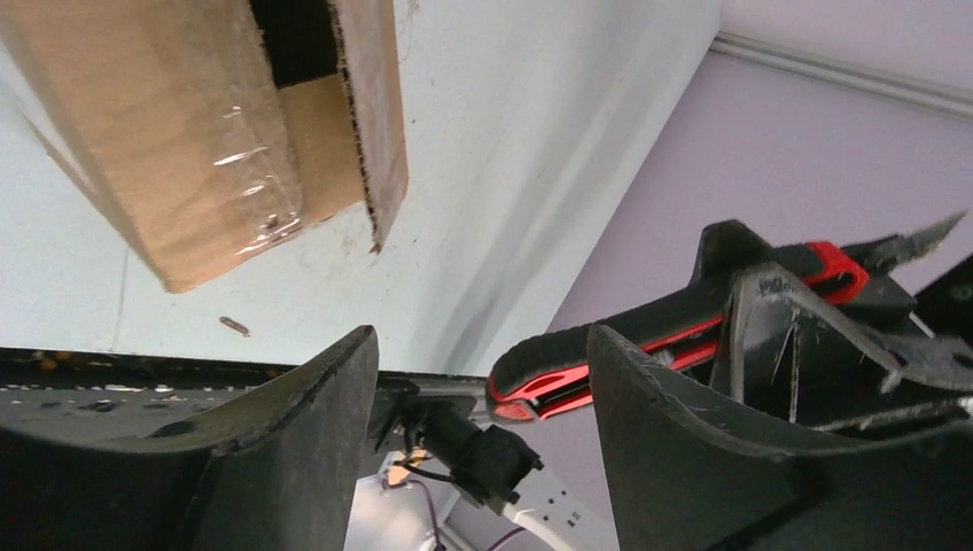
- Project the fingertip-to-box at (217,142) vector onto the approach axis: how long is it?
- 1.4in
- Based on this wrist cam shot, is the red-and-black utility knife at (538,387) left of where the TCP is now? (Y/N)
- N
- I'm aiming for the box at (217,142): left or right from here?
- left
